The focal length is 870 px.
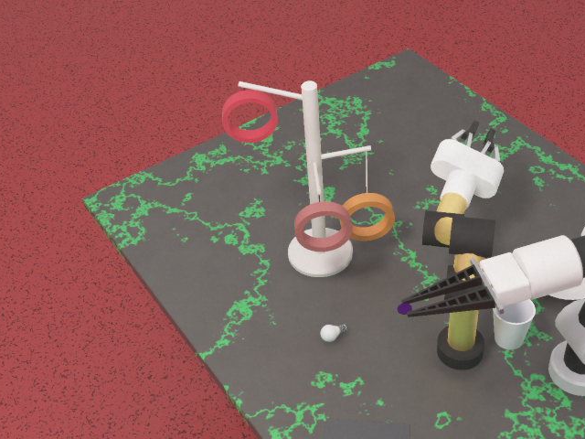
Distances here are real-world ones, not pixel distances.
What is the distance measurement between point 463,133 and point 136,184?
28.52 inches

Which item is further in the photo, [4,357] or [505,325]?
[4,357]

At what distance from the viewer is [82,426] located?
2.180m

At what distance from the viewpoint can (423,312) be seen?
3.887ft

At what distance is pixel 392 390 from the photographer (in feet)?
4.860

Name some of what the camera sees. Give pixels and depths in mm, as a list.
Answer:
- bulb (332,332): 1546 mm
- cup (513,331): 1480 mm

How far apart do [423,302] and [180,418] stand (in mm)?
843

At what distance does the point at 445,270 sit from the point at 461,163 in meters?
0.218

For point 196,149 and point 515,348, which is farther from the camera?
point 196,149

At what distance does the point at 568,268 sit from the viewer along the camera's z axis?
117.1 centimetres

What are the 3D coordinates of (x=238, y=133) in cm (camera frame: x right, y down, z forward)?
(-9.3, -14.6, 148.2)

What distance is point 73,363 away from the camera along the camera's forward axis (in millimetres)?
2326

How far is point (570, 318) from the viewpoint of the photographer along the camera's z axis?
4.577ft

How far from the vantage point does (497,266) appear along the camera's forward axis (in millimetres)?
1204

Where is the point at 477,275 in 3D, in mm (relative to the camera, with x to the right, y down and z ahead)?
(257, 78, 1213)

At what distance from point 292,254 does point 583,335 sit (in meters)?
0.580

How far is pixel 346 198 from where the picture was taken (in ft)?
6.020
